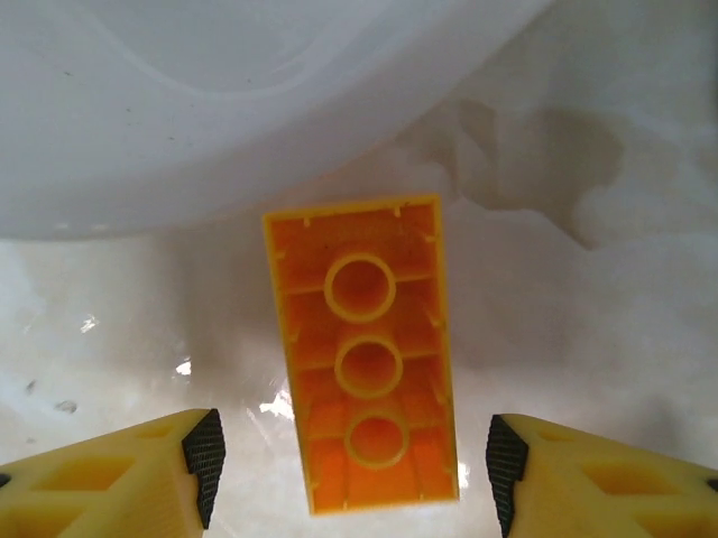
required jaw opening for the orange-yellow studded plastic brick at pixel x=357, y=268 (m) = 0.03
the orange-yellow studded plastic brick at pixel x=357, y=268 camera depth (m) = 0.09
